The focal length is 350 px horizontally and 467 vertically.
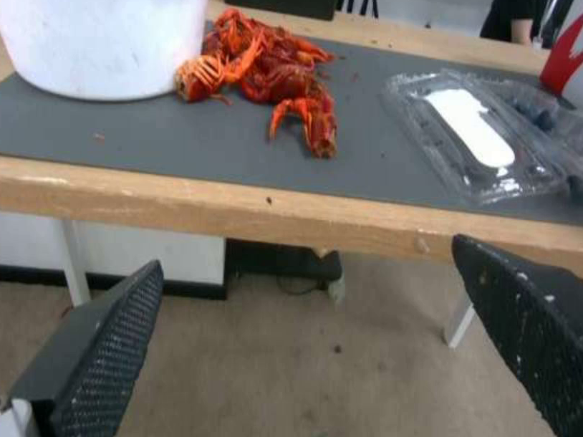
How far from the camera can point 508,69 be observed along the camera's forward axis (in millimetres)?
687

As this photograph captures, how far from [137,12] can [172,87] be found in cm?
6.9

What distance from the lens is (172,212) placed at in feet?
0.81

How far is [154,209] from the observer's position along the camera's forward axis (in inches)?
9.67

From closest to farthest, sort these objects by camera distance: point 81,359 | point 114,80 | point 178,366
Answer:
point 81,359, point 114,80, point 178,366

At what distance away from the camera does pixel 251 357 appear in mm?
1071

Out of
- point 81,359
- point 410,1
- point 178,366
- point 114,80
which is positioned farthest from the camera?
point 410,1

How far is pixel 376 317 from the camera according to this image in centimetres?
126.8

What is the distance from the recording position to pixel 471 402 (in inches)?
44.06

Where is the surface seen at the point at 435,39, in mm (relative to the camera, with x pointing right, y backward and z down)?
(306, -765, -284)

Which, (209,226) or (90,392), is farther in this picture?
(209,226)

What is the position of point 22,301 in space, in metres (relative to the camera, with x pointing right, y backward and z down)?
(-0.862, -1.066, 0.200)

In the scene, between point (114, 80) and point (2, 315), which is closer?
point (114, 80)

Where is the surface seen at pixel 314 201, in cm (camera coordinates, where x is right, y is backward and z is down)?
(1.7, -27.0, -0.9)

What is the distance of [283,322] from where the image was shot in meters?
1.18

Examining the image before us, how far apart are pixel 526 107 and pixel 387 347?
2.830 ft

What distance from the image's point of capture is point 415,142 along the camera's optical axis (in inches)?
14.38

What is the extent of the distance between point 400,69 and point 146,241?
850 millimetres

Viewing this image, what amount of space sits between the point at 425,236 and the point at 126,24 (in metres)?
0.28

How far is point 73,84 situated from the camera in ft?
1.00

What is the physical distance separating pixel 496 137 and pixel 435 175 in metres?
0.07

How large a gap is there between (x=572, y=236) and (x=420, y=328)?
3.403 feet

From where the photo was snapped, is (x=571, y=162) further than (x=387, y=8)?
No
